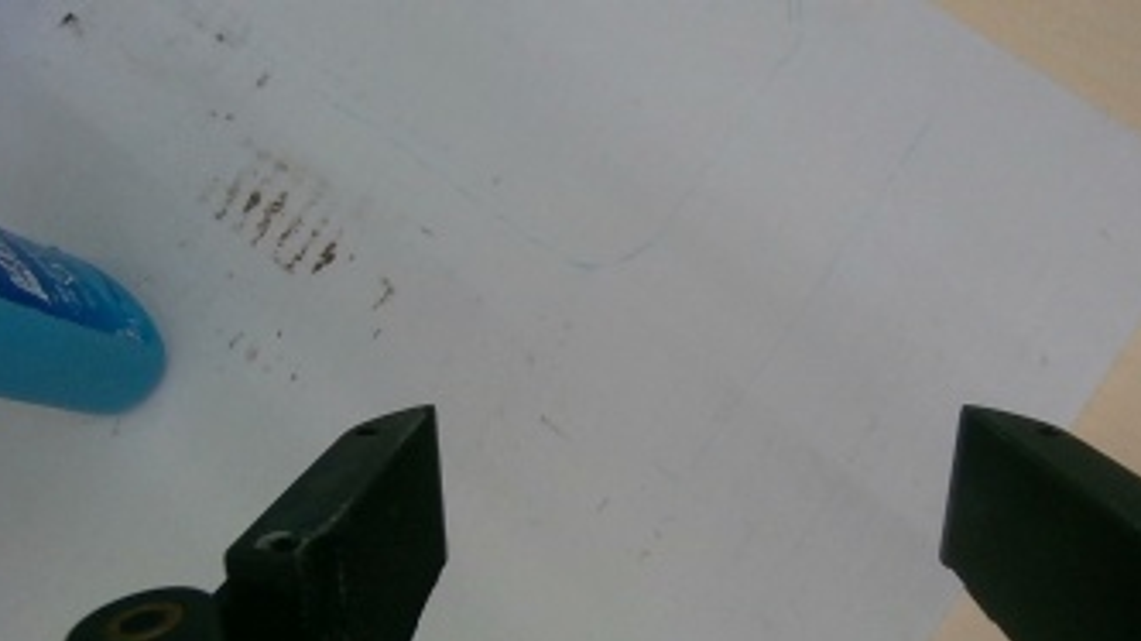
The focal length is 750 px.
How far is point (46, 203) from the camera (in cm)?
34.7
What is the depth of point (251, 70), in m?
0.353
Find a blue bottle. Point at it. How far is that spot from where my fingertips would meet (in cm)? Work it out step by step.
Where the fingertips would meet: pixel (684, 454), depth ≈ 11.2 cm
Blue bottle: pixel (25, 330), depth ≈ 25.6 cm
Ahead = object depth - fingertip depth = 25.6 - 11.2 = 14.4 cm
Right of the fingertips ≈ -21.7 cm
Down from the fingertips ≈ -3.4 cm
Distance = √(ahead² + right² + down²) = √(14.4² + (-21.7)² + (-3.4)²) = 26.3 cm
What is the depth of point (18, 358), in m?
0.258
